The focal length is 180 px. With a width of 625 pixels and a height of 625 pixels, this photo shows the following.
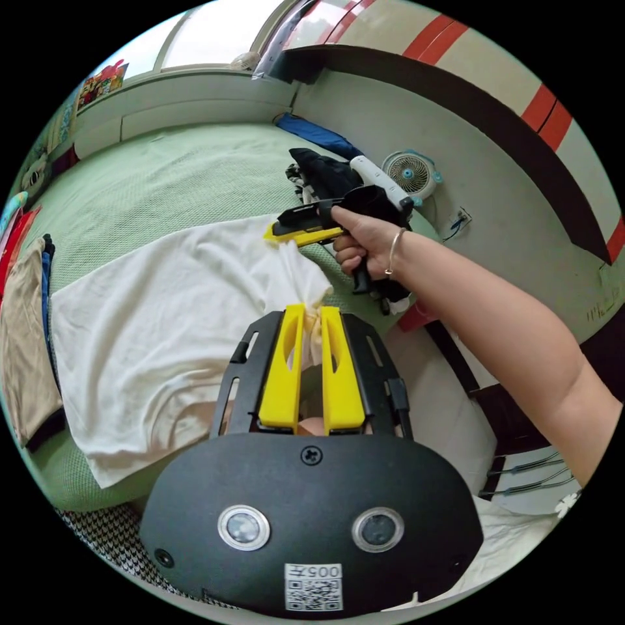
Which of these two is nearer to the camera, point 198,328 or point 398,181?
point 198,328

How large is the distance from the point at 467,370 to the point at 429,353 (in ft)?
1.209

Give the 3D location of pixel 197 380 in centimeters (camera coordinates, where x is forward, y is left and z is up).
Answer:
(18.2, 13.9, -7.4)

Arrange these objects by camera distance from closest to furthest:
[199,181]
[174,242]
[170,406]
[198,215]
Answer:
[170,406] → [174,242] → [198,215] → [199,181]

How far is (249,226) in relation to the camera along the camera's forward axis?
29.1 cm

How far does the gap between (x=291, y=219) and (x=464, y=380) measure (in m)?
1.532

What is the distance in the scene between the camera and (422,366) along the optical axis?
99.7cm

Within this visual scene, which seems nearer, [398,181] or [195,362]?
[195,362]

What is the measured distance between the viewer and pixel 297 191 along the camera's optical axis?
0.392 m

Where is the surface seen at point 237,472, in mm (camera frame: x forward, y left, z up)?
(40, 24, -46)

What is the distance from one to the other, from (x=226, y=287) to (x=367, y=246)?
0.199 m

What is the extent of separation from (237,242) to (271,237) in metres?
0.063

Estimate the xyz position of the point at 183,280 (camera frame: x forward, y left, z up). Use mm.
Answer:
(222, 192, 54)

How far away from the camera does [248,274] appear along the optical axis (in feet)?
0.838

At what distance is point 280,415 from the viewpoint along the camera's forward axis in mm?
64

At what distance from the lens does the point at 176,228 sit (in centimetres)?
24.7

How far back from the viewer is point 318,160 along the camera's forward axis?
28.6 cm

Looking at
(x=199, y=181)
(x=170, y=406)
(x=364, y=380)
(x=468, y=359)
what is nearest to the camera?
(x=364, y=380)

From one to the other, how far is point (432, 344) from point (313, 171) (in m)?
1.240

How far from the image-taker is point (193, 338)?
19.6cm

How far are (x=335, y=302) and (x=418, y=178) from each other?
0.826m

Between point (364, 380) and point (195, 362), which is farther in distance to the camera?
point (195, 362)

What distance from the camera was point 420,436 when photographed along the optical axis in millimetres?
801
